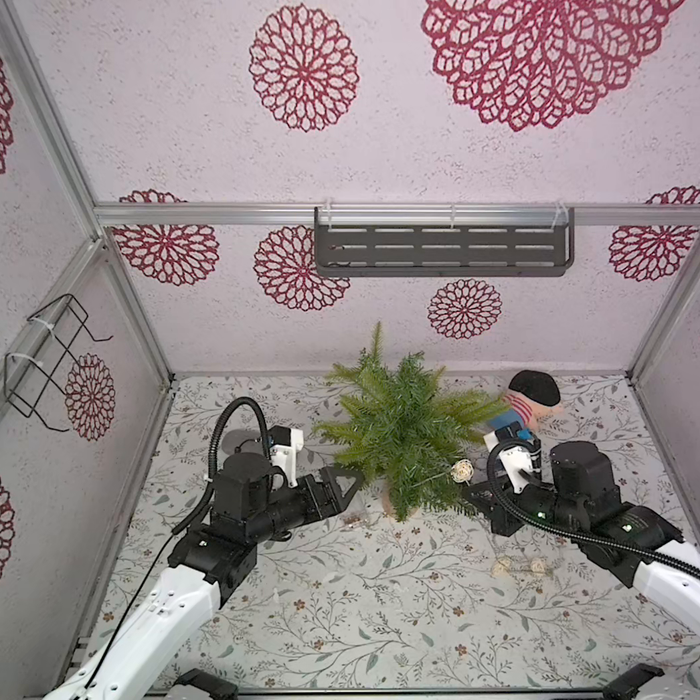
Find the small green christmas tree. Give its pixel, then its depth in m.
(405, 430), 0.769 m
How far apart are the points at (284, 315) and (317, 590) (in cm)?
61.6
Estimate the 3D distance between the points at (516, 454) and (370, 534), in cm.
39.3
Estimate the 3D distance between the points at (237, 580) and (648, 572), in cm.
45.4
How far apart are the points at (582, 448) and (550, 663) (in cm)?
42.7
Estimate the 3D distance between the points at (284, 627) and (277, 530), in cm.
28.5
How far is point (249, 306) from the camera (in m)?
1.13
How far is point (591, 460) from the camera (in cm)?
57.5
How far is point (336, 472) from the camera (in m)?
0.70
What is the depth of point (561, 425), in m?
1.14
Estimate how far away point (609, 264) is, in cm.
105.7
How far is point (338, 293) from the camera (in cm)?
110.6
